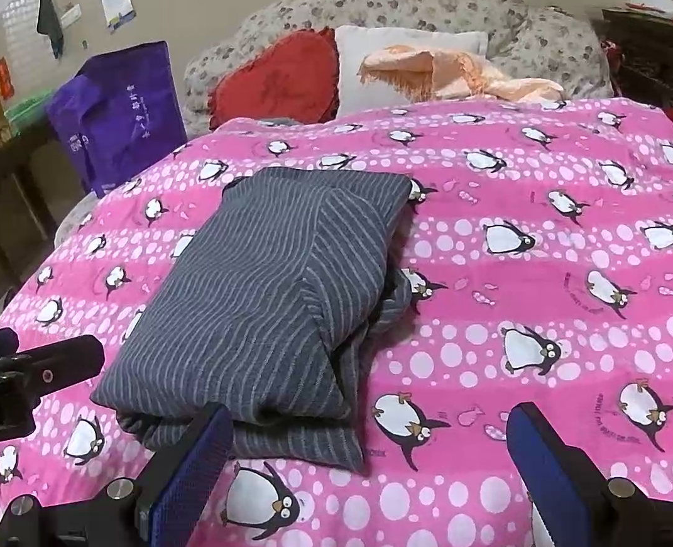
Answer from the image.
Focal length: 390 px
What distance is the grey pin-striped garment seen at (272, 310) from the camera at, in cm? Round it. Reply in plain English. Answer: By my estimate, the grey pin-striped garment seen at (272, 310) is 25 cm from the camera.
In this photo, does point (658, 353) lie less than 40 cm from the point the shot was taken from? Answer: Yes.
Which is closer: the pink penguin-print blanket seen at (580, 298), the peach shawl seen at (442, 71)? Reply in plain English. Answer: Depth-wise, of the pink penguin-print blanket seen at (580, 298) and the peach shawl seen at (442, 71), the nearer is the pink penguin-print blanket.
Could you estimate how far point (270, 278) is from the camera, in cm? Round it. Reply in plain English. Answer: The distance from the camera to point (270, 278) is 29 cm.
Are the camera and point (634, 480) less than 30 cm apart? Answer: Yes.
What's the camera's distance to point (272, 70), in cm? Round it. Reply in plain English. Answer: Along the camera's viewing axis, point (272, 70) is 96 cm out.
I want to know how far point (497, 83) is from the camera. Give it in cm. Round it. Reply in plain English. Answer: Seen from the camera, point (497, 83) lies at a depth of 72 cm.
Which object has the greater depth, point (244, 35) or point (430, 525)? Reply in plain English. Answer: Seen from the camera, of point (244, 35) and point (430, 525) the further one is point (244, 35).
